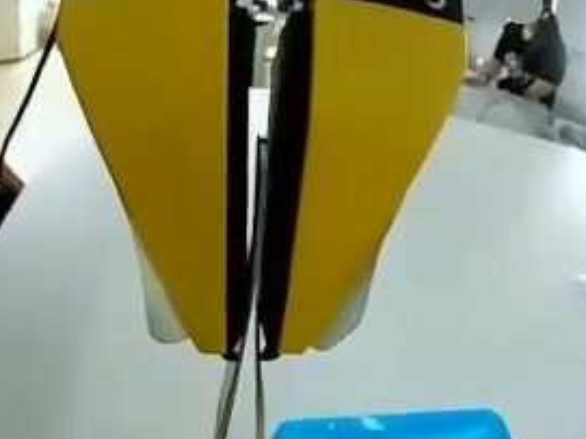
- How far away from the viewer does pixel 381,191 sit? (in centimetres)
= 6
- Of pixel 563,72 and pixel 329,398, which sits deeper in the scene?
= pixel 563,72
- I'm checking: pixel 1,55 further than 500 centimeters from the camera? True or false?
= False
- Which is farther out, pixel 576,219 or pixel 210,210?
= pixel 576,219
- What's the z-distance of pixel 234,344 from the camera? (in centimetres)
= 6
- I'd like to know the distance between pixel 210,210 and pixel 576,219. (in centimetres)
= 65
- How long would a straight line from pixel 1,55 to pixel 381,191 be? (in centimetres)
= 422
